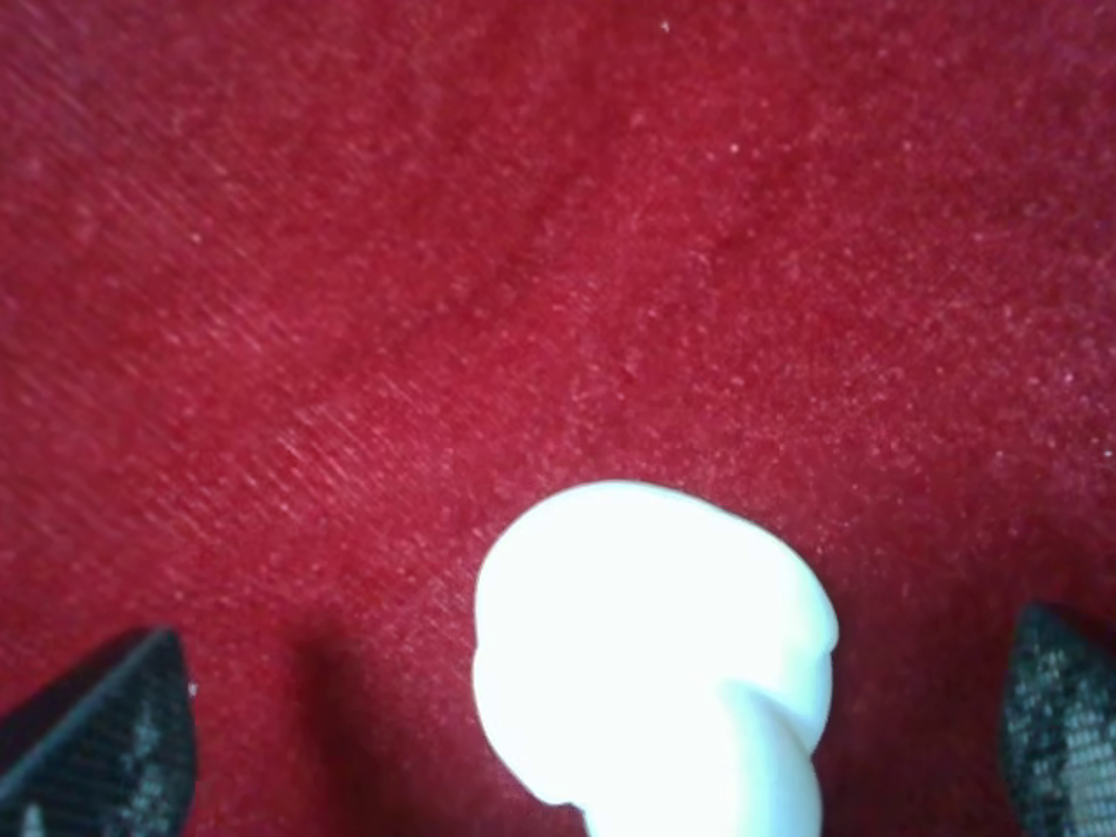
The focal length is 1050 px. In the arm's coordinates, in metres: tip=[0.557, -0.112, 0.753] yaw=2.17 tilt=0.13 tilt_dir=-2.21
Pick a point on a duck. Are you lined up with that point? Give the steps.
Duck: pixel (653, 670)
Spot straight below the gripper: (596, 686)
Error right in the picture ≈ 0.006 m
Error up in the picture ≈ 0.002 m
Picture right, in the arm's axes = (cos(yaw), sin(yaw)) = (cos(2.17), sin(2.17)) = (-0.564, 0.826)
Picture up, in the arm's axes = (-sin(yaw), cos(yaw)) = (-0.826, -0.564)
Move = error right · picture right + error up · picture up = 0.006 · (-0.564, 0.826) + 0.002 · (-0.826, -0.564) = (-0.005, 0.004) m
Target = tip + move = (0.557, -0.112) + (-0.005, 0.004) = (0.552, -0.108) m
Length of the move = √((-0.005)² + 0.004²) = 0.006 m
Lined up (within 0.02 m)? 0.006 < 0.02, so yes
